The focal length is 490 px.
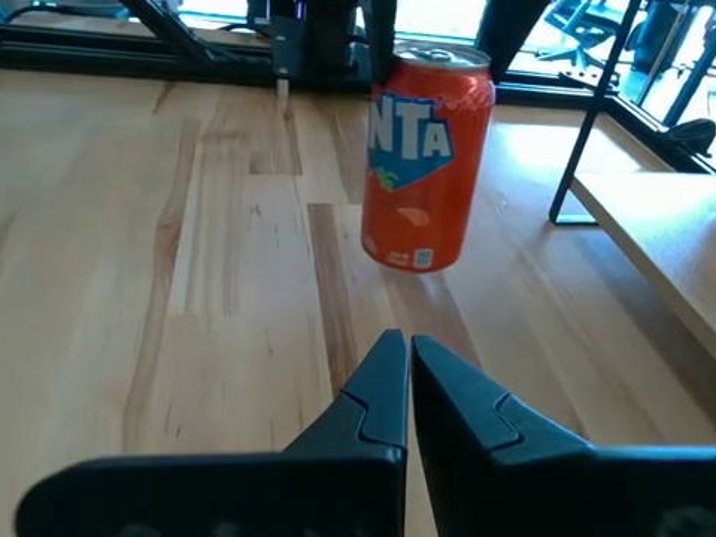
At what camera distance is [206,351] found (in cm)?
26.1

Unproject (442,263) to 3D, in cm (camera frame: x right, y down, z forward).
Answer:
(5.1, -0.3, 28.9)

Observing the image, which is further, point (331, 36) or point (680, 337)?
point (331, 36)

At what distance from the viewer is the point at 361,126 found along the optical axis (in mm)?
494

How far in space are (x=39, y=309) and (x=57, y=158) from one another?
16.7 cm

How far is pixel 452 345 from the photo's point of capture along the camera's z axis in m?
0.286

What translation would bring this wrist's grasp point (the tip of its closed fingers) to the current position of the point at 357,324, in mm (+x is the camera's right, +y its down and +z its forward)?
(-14, 15, 181)

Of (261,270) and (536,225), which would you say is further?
(536,225)

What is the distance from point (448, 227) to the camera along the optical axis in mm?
276

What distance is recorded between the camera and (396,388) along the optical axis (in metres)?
0.075

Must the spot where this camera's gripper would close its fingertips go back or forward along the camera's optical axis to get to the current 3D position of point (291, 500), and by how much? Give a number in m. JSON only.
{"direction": "back", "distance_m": 0.074}

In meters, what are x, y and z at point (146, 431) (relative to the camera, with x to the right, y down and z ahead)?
(-0.097, 0.075, 0.224)

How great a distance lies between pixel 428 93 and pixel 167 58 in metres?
0.390

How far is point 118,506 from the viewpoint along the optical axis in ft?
0.115

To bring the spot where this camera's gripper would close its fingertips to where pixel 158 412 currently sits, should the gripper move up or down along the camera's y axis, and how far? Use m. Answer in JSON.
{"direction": "down", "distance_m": 0.049}

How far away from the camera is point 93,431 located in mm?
221

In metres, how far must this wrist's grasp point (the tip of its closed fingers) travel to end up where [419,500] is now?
0.136

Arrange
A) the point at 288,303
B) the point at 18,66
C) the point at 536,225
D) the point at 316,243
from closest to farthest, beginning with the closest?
the point at 288,303
the point at 316,243
the point at 536,225
the point at 18,66

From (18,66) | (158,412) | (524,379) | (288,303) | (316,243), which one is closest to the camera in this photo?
(158,412)

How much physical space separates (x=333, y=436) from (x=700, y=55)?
3.853 m

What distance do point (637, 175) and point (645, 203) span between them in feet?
0.152

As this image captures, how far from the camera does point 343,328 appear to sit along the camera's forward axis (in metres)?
0.285

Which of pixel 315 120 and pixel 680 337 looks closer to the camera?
pixel 680 337

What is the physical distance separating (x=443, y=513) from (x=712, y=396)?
28.6 cm

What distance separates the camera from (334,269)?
0.324 metres

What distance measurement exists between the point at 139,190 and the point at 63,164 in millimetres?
68

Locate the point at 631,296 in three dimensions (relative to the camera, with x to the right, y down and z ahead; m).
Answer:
(0.198, 0.020, 0.341)
